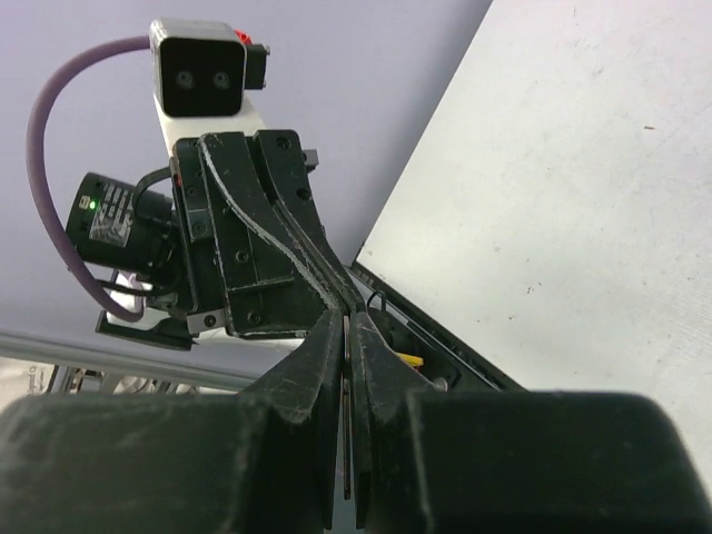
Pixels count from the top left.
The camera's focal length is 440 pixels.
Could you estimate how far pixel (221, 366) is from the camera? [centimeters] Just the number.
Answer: 84.8
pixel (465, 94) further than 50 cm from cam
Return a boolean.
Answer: true
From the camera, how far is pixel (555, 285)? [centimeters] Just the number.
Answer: 54.4
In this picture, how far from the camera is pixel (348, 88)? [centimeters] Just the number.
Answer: 78.0
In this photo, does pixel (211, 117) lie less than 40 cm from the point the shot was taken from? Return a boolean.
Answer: true
